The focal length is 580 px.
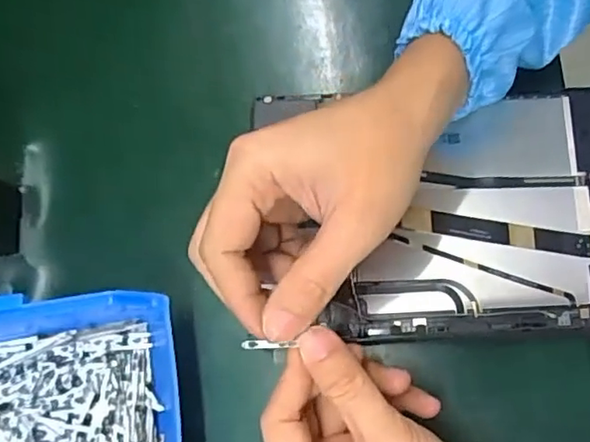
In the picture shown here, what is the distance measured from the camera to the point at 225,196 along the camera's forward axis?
0.25 metres

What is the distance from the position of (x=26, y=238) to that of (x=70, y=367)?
91mm

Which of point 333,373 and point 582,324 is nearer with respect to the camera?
point 333,373

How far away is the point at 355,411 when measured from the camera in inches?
9.65

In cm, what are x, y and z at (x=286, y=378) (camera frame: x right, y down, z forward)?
(-0.2, 7.2, 26.5)

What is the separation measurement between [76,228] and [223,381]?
139mm

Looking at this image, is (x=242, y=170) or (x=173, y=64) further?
(x=173, y=64)

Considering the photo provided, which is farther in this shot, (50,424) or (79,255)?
(79,255)

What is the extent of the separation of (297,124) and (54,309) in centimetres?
16.0

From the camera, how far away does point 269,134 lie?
0.834 ft

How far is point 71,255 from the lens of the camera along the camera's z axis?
1.304ft

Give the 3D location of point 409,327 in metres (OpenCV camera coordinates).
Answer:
(0.065, 0.061, 0.319)

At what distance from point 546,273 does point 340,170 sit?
151mm

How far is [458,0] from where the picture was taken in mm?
282

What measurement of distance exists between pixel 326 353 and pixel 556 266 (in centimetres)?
15.1

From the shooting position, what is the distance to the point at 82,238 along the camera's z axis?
0.40 m

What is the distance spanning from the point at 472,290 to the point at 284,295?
0.420 feet

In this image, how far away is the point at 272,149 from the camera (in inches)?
9.90

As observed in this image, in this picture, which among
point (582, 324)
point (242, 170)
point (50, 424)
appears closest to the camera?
point (242, 170)

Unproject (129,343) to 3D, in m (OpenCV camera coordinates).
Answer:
(-0.091, 0.071, 0.356)

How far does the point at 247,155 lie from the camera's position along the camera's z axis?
9.89 inches

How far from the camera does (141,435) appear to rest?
0.34 meters

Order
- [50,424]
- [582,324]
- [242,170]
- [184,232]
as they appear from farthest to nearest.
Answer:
[184,232] > [50,424] > [582,324] > [242,170]
